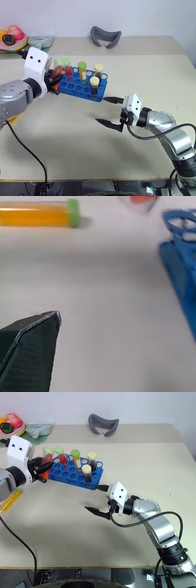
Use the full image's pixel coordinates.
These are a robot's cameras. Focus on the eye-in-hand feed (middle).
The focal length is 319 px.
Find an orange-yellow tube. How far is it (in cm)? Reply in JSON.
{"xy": [30, 214], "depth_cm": 38.8}
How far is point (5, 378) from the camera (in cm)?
6.3
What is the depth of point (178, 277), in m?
0.282
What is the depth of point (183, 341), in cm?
23.9
